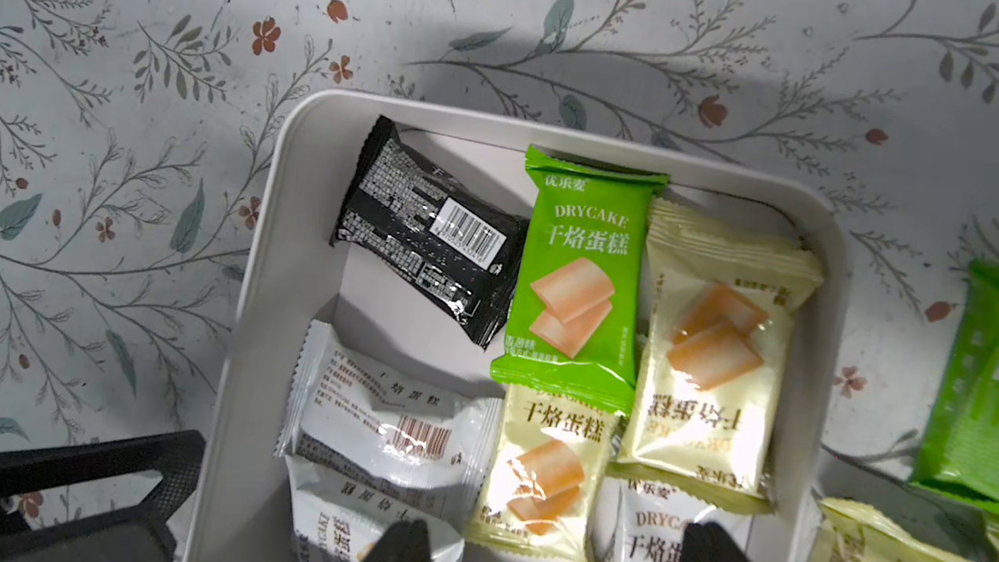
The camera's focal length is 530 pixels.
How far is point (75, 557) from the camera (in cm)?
12.4
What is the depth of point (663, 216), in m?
0.18
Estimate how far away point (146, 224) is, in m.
0.26
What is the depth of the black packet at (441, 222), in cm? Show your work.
Actual size ~ 4.1 cm
Endpoints: (401, 278), (464, 191)
Size in the image = sqrt((464 - 401)**2 + (278 - 191)**2) = 107 px
Distance from the camera = focal length * actual size / size in the image = 530 * 4.1 / 107 = 20.3 cm
